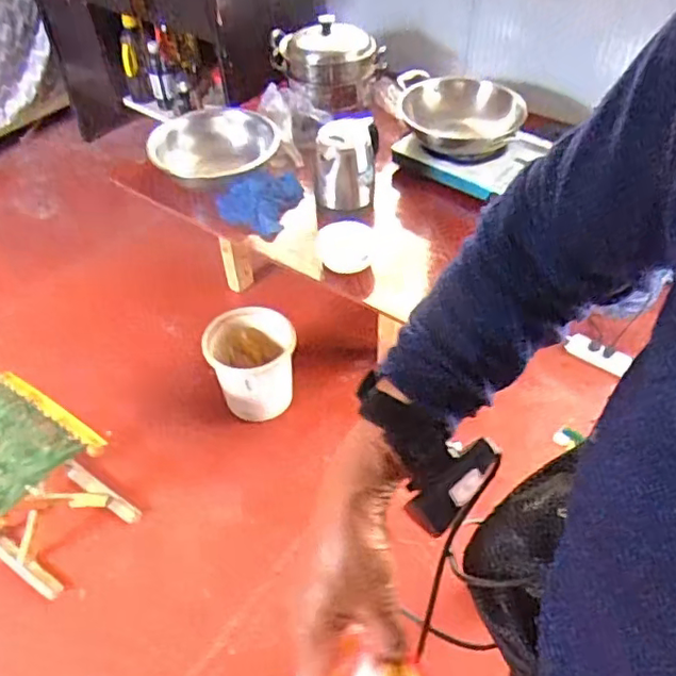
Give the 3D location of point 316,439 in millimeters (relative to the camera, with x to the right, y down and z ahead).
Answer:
(-50, 242, 1511)

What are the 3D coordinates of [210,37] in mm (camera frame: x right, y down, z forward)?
(-353, -833, 1764)

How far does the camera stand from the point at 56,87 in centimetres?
224.8

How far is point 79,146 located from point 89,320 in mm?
838

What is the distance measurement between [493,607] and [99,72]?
2034mm

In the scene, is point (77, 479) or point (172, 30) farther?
point (172, 30)

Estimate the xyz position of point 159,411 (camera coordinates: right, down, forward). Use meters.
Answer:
(-0.462, 0.190, 1.652)

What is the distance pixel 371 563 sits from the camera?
37.8 centimetres

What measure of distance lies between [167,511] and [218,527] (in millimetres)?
113

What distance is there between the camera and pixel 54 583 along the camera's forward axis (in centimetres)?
124.5

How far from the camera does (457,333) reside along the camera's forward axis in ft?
1.255

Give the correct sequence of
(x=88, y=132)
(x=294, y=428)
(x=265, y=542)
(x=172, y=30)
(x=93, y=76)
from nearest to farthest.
1. (x=265, y=542)
2. (x=294, y=428)
3. (x=172, y=30)
4. (x=93, y=76)
5. (x=88, y=132)

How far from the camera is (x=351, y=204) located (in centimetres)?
146.0

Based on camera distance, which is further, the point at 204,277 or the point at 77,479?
the point at 204,277

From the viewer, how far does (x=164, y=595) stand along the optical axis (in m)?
1.270

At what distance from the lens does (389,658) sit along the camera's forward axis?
40.4cm

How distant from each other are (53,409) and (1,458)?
0.118 meters

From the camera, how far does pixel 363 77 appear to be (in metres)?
1.618

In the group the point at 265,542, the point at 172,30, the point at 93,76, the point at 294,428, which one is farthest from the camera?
the point at 93,76

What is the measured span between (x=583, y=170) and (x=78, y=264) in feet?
6.027

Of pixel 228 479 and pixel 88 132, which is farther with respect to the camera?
pixel 88 132

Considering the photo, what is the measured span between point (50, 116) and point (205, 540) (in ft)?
5.546

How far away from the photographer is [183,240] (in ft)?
6.242
